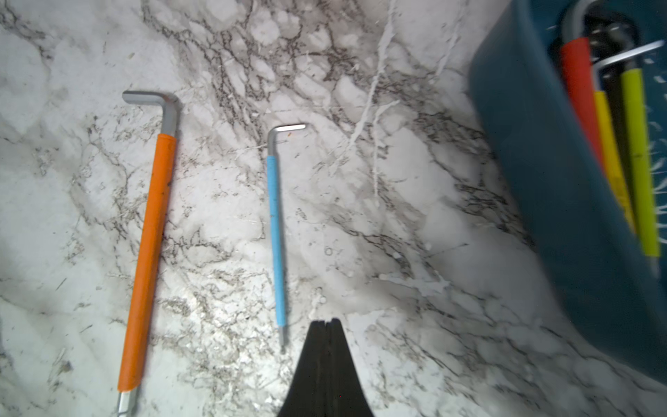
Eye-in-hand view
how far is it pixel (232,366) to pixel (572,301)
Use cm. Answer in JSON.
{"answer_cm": 22.3}
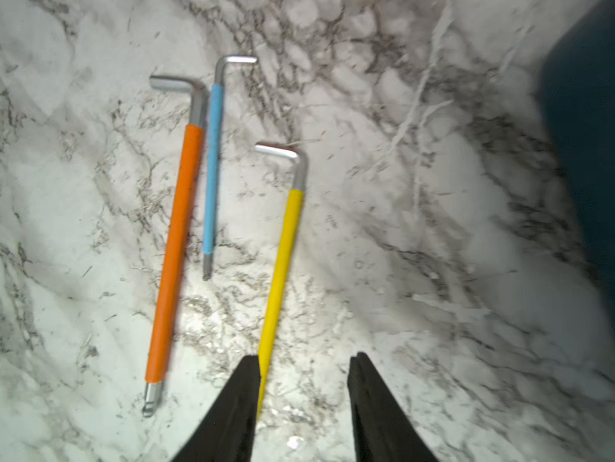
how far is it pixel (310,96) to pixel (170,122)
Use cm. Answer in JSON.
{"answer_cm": 10.2}
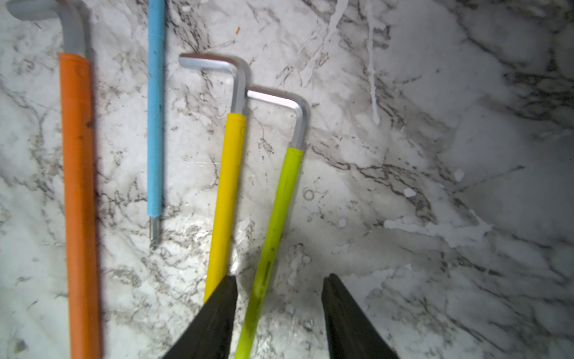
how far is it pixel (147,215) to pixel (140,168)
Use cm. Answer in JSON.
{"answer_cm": 2.4}
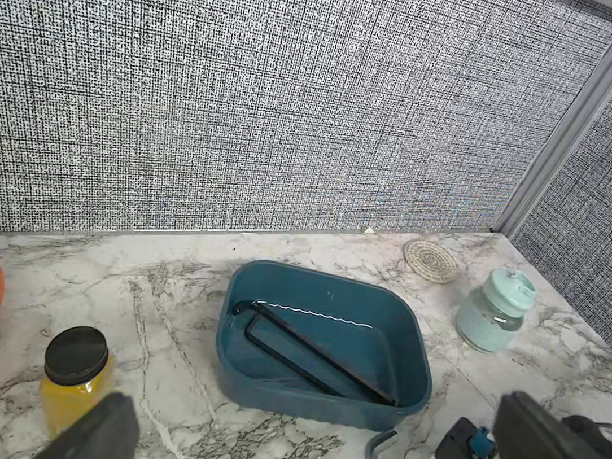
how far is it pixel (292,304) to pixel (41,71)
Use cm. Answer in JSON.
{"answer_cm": 40.2}
